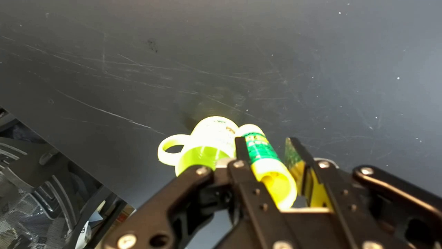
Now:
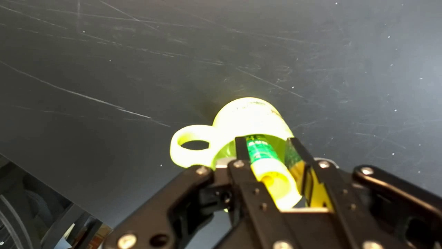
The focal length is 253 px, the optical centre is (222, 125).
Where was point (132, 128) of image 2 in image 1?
[139, 134]
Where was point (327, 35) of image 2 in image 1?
[268, 75]
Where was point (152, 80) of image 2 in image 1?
[151, 103]
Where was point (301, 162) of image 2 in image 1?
on the gripper
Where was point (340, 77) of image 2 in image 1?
[280, 104]
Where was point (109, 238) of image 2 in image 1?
on the gripper
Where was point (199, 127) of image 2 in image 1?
[181, 136]
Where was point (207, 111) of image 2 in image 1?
[188, 125]
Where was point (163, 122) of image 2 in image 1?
[159, 131]
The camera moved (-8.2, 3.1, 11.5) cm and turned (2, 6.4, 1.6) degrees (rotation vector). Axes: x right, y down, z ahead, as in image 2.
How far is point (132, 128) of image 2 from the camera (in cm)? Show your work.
In image 1: (139, 134)
Lens distortion: small
With the camera's turn undone = (139, 134) rotated by (-2, -6.4, -1.6) degrees = (107, 146)
Shift in x = 107 - 132 = -25 px
Pixels from centre = 107 - 222 = -115 px
Depth = (focal length × move right - pixels from centre × move ahead) / shift = (253 × (-8.2) - (-115) × 11.5) / (-25) = (-2074.6 - (-1322.5)) / (-25) = -752.1 / (-25) = 30.1 cm
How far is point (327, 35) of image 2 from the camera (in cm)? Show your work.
In image 1: (268, 75)
Lens distortion: small
With the camera's turn undone = (268, 75) rotated by (-2, -6.4, -1.6) degrees = (238, 84)
Shift in x = 238 - 327 = -89 px
Pixels from centre = 238 - 222 = 16 px
Depth = (focal length × move right - pixels from centre × move ahead) / shift = (253 × (-8.2) - 16 × 11.5) / (-89) = (-2074.6 - 184) / (-89) = -2258.6 / (-89) = 25.4 cm
